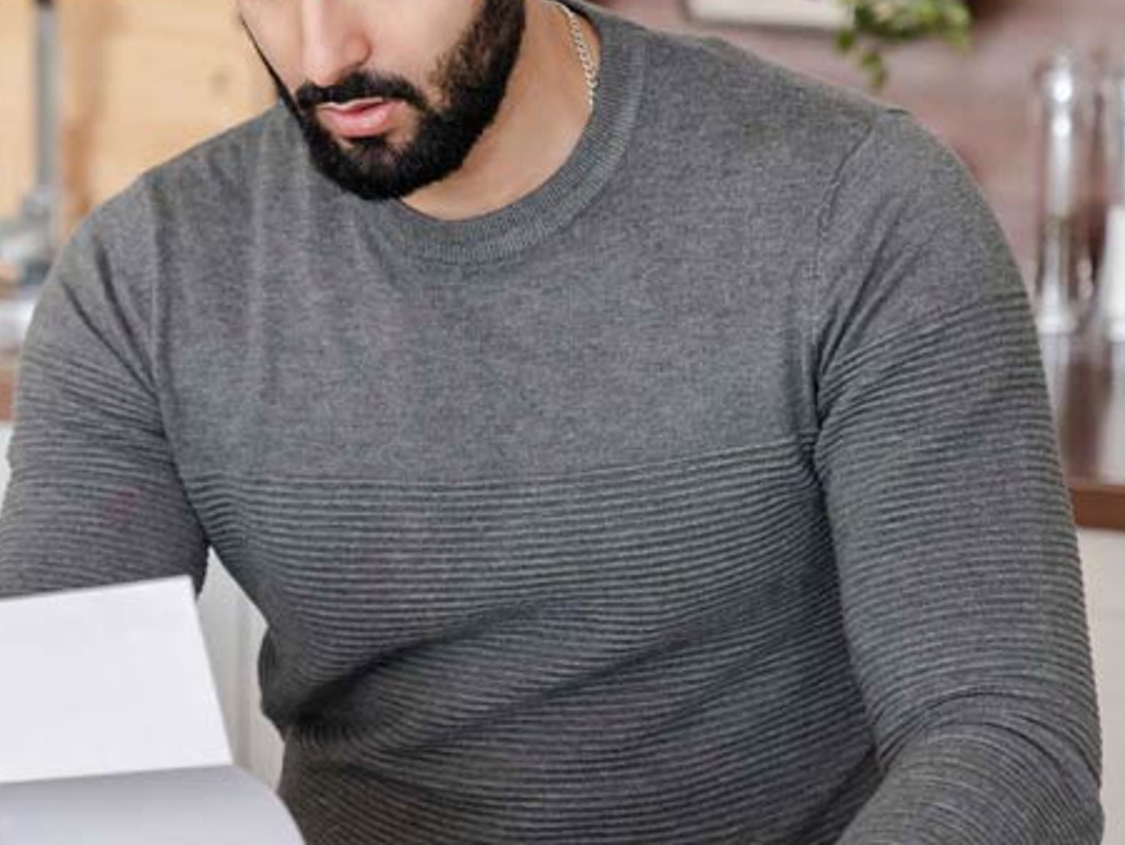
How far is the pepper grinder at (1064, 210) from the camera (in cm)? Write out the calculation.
Edge pixels: (1066, 47), (1062, 338)
Actual size ≈ 25.0 cm
Size in the image = √((1066 − 1062)² + (338 − 47)²) = 291 px
Focal length ≈ 3000 px
Depth = focal length × actual size ÷ size in the image = 3000 × 25.0 ÷ 291 = 257.7 cm
